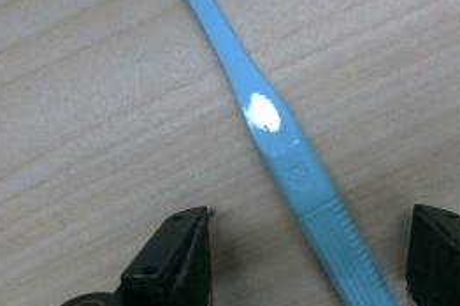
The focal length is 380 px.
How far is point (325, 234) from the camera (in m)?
0.106
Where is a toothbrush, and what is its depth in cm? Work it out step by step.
Location: (287, 152)
Edge pixels: (297, 217), (337, 195)
Size in the image = √((337 − 297)² + (217 − 195)²) = 46 px
Real size ≈ 1.3 cm
Depth = focal length × real size / size in the image = 380 × 1.3 / 46 = 10.7 cm
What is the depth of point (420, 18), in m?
0.101
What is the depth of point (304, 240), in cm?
11.0
